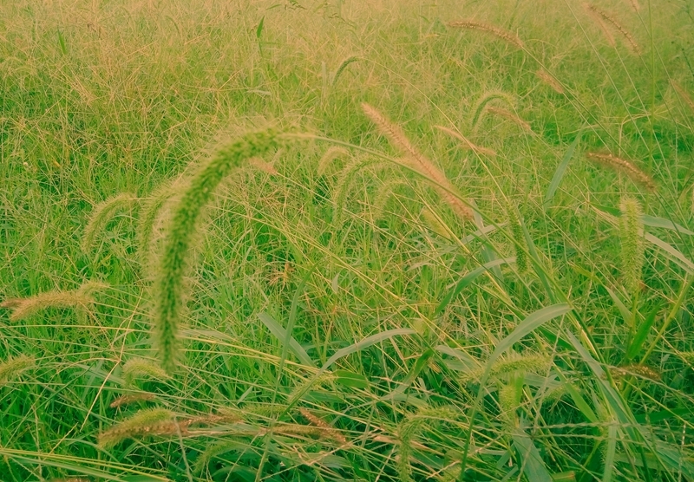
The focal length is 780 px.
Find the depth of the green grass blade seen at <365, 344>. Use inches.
~20.4in

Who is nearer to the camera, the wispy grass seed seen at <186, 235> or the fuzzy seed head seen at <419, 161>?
the wispy grass seed

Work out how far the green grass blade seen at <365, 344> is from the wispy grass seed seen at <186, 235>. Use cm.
~19.8cm

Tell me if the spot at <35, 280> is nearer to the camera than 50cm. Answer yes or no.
no

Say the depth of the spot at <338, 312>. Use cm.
~64.5cm

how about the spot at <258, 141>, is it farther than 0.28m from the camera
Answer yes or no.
yes

